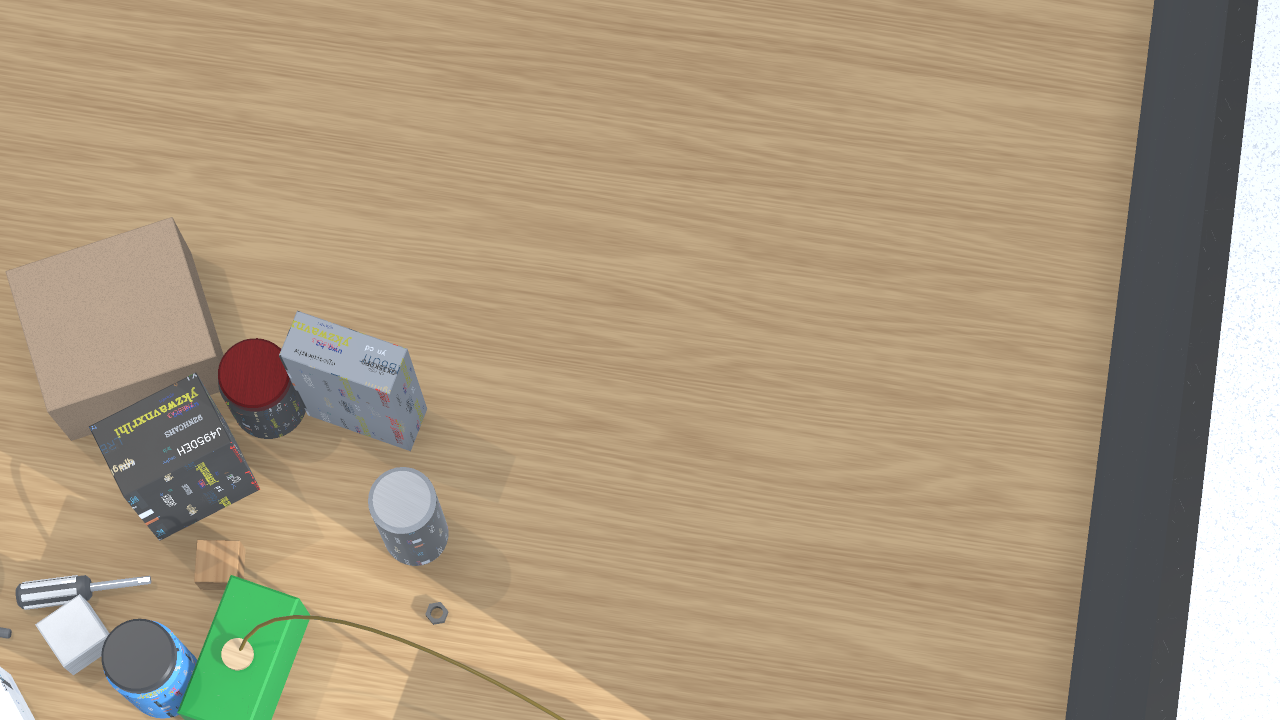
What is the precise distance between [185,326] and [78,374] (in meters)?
0.093

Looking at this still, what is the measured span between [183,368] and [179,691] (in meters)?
0.257

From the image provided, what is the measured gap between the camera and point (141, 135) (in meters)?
2.527

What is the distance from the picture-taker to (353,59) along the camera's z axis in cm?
254.3

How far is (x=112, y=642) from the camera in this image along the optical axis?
228.1 cm

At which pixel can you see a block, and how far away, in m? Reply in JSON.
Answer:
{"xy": [74, 634], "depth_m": 2.372}

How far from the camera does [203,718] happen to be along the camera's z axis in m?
2.313

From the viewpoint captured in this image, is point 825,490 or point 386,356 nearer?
point 386,356

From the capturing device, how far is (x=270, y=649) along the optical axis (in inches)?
91.62

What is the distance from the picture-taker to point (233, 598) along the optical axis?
2.338m

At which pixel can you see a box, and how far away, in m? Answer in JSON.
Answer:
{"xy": [174, 457], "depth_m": 2.282}

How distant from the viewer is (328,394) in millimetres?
2351

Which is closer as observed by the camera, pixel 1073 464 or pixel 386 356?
pixel 386 356

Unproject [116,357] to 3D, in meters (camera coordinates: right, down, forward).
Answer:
(-0.417, -0.002, 2.374)

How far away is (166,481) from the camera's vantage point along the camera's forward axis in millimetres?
2295

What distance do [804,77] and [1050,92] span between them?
209mm

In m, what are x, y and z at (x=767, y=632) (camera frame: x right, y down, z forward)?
(0.103, 0.220, 2.407)

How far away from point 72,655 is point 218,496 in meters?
0.171
